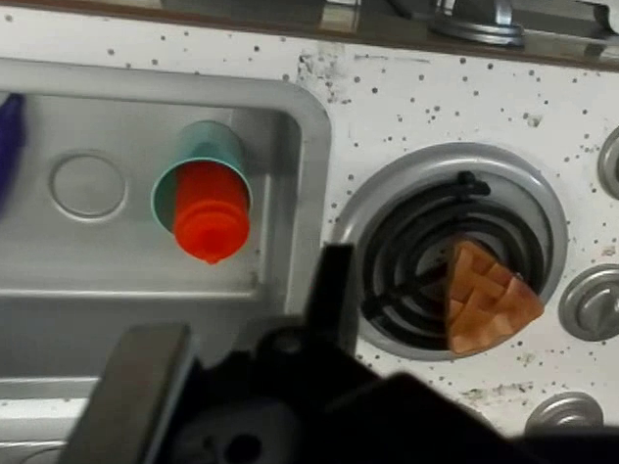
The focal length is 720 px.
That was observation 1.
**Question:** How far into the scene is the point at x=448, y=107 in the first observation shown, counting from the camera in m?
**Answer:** 0.362 m

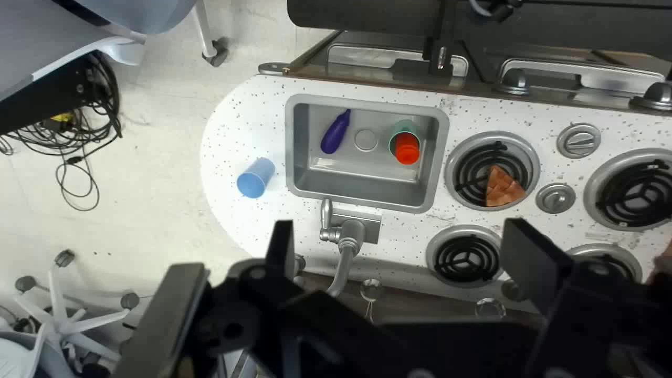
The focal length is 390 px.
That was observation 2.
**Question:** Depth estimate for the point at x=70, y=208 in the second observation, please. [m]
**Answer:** 1.805 m

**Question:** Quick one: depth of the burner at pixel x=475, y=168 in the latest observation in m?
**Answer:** 0.589 m

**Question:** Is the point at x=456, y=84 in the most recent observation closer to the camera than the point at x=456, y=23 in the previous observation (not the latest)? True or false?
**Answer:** False

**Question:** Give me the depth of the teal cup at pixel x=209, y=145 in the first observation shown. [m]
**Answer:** 0.395 m

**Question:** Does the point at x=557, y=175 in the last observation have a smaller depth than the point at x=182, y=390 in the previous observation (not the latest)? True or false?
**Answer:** False

